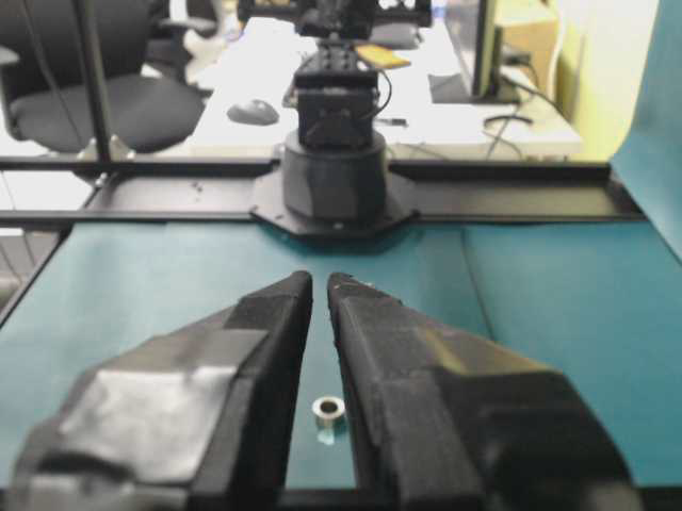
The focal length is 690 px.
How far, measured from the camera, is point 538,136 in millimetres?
1009

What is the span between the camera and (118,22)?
74.16 inches

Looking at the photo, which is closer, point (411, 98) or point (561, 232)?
point (561, 232)

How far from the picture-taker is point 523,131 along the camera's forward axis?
102.4cm

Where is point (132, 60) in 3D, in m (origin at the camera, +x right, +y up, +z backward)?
(-0.582, 0.587, -1.974)

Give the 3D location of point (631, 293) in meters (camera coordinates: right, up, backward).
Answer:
(0.264, -0.025, -0.621)

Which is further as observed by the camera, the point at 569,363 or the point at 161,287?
the point at 161,287

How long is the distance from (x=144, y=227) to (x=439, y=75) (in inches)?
28.86

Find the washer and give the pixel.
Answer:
[327,409]

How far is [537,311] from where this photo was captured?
594 millimetres

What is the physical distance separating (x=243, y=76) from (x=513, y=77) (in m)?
0.504

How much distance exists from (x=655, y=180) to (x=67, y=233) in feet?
1.993

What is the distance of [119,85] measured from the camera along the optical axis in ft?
6.416

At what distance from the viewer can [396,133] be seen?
100.2 cm

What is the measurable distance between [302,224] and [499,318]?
0.709ft

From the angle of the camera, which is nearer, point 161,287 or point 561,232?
point 161,287

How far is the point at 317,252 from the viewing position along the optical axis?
671mm

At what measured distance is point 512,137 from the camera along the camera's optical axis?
39.42 inches
